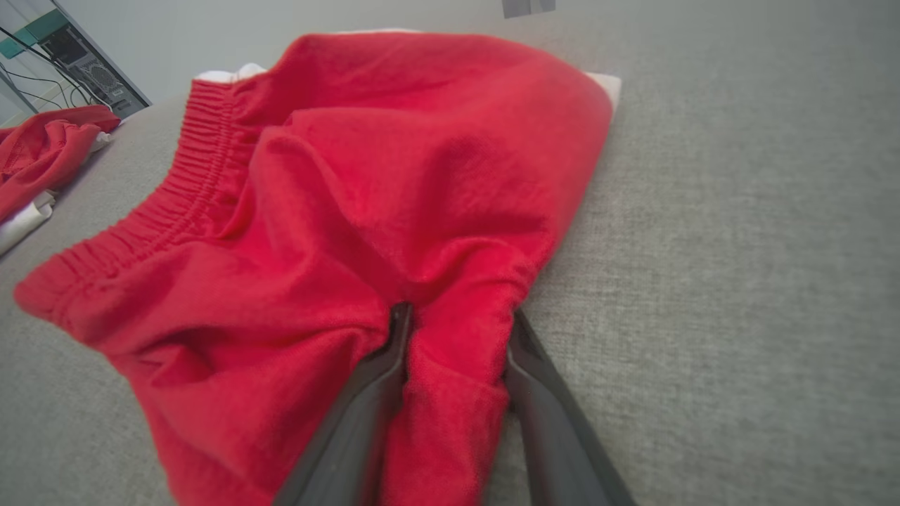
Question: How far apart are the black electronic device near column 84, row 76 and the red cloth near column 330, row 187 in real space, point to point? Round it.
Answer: about 205 cm

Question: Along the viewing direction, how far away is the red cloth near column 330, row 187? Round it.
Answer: about 9 cm

